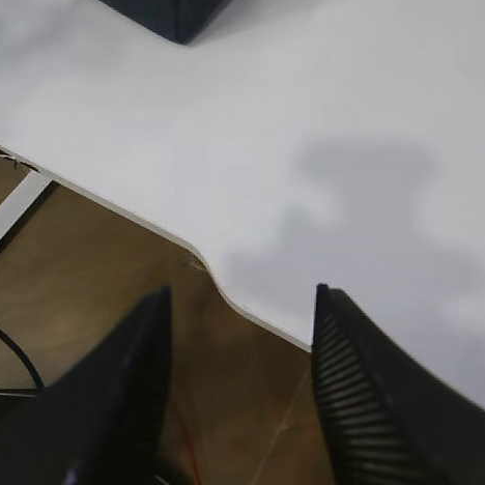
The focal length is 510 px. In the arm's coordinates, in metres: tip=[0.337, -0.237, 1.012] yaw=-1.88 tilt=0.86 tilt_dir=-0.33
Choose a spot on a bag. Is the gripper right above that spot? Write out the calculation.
Bag: pixel (175, 12)
Where the gripper would land: (223, 440)
Offset right in the image ≈ -0.043 m
Offset up in the image ≈ 0.312 m
Image right, in the arm's axes = (cos(yaw), sin(yaw)) = (cos(-1.88), sin(-1.88)) = (-0.304, -0.953)
Image up, in the arm's axes = (-sin(yaw), cos(yaw)) = (0.953, -0.304)
Move = offset right × image right + offset up × image up = -0.043 × (-0.304, -0.953) + 0.312 × (0.953, -0.304) = (0.310, -0.054) m
Goal = tip + move = (0.337, -0.237) + (0.310, -0.054) = (0.647, -0.291) m
Distance to move = √(0.310² + (-0.054)²) = 0.315 m
Lined up (within 0.02 m)? 0.315 ≥ 0.02, so no
